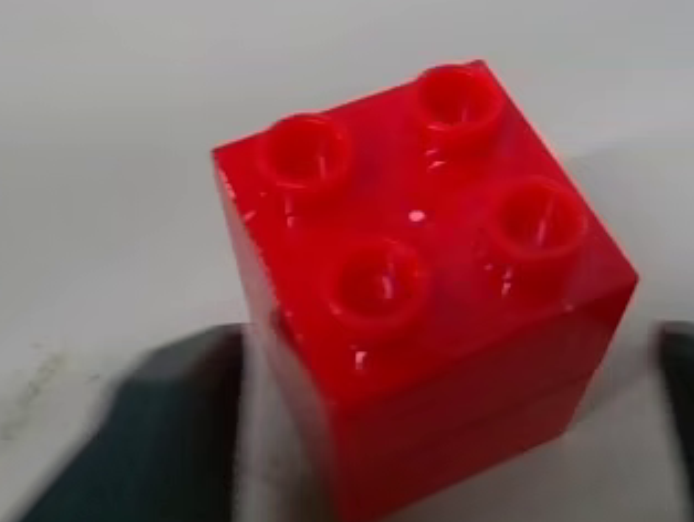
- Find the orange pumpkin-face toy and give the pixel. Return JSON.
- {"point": null}
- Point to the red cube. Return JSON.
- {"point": [425, 282]}
